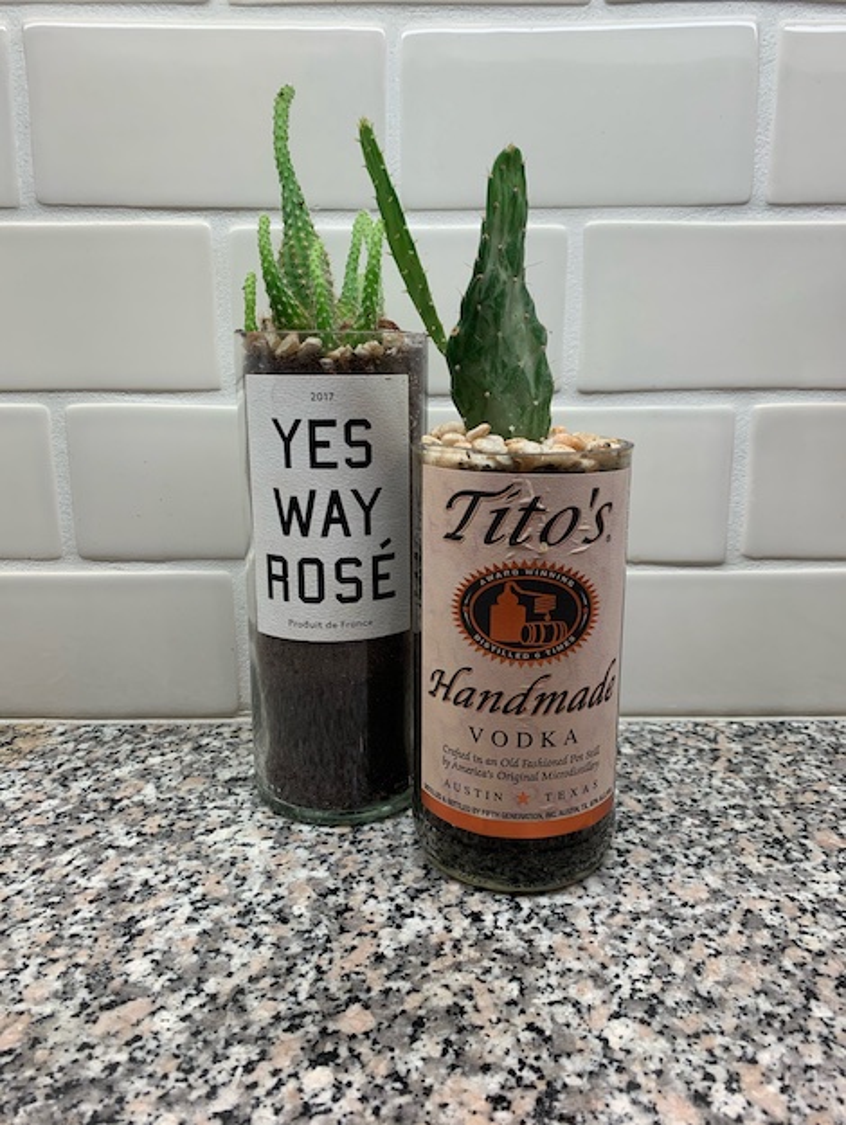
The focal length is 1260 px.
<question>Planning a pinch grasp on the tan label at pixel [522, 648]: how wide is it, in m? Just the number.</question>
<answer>0.069</answer>
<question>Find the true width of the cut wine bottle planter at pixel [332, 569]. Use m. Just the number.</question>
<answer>0.063</answer>
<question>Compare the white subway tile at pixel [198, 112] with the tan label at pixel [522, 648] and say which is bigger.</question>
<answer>white subway tile</answer>
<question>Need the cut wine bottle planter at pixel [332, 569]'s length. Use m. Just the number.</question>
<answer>0.191</answer>
